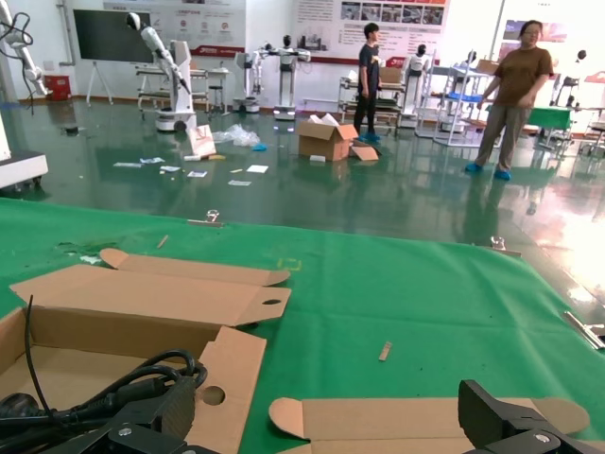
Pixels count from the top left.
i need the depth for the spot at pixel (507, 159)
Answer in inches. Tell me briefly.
In this image, the depth of the spot at pixel (507, 159) is roughly 153.5 in.
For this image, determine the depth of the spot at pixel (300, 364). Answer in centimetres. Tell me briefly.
The estimated depth of the spot at pixel (300, 364) from the camera is 41.8 cm.
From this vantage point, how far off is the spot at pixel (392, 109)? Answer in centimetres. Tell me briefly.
The z-distance from the camera to the spot at pixel (392, 109) is 536.5 cm.
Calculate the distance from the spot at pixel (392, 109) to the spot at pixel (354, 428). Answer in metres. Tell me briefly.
Going straight from the spot at pixel (392, 109) to the spot at pixel (354, 428) covers 5.522 m.
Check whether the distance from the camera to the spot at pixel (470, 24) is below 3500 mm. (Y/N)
N.
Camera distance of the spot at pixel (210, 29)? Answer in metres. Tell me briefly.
The z-distance from the camera to the spot at pixel (210, 29) is 5.506 m.
